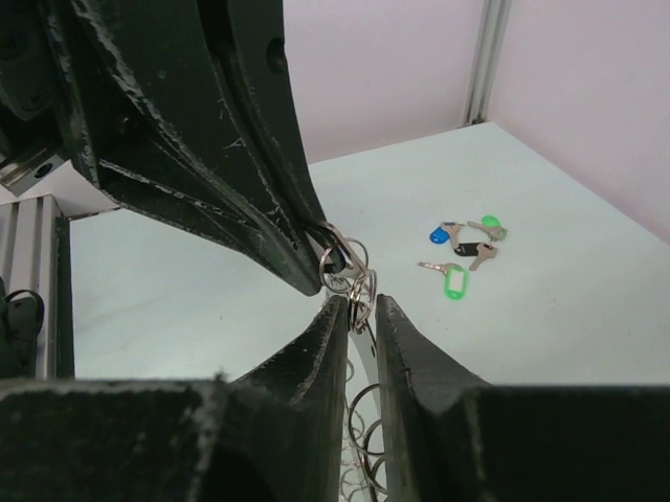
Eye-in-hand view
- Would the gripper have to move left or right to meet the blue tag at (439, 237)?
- right
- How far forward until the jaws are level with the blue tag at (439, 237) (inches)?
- 11.9 in
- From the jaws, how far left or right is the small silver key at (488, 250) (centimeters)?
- right 15.7 cm
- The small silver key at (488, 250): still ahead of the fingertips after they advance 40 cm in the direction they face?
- no
